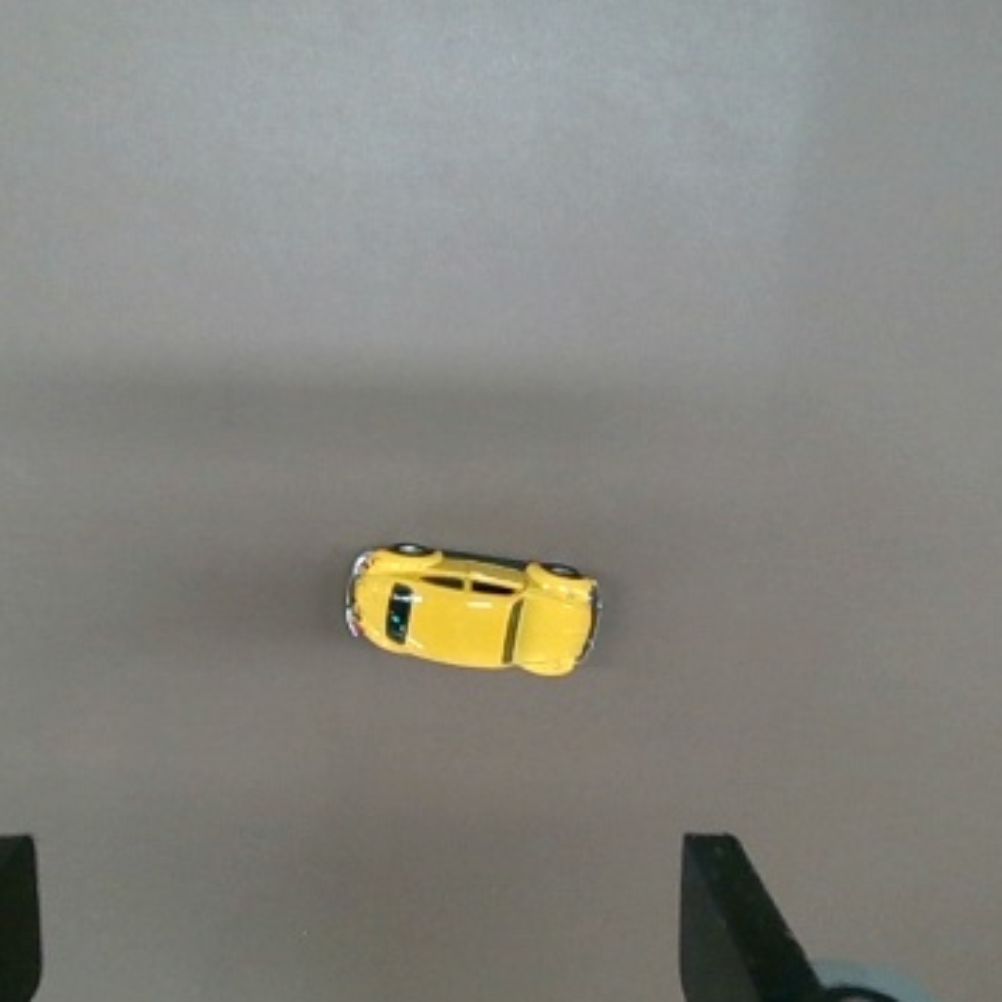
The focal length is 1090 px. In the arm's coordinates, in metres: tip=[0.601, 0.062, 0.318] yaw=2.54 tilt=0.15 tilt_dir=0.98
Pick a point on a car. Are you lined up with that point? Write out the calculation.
Car: pixel (463, 609)
Going straight down, the gripper lands at: (405, 412)
Error right in the image ≈ 0.023 m
Error up in the image ≈ -0.078 m
Image right, in the arm's axes = (cos(yaw), sin(yaw)) = (cos(2.54), sin(2.54)) = (-0.824, 0.566)
Image up, in the arm's axes = (-sin(yaw), cos(yaw)) = (-0.566, -0.824)
Move = error right · image right + error up · image up = 0.023 · (-0.824, 0.566) + (-0.078) · (-0.566, -0.824) = (0.025, 0.077) m
Target = tip + move = (0.601, 0.062) + (0.025, 0.077) = (0.626, 0.139) m
Distance to move = √(0.025² + 0.077²) = 0.081 m
Lined up (within 0.02 m)? 0.081 ≥ 0.02, so no
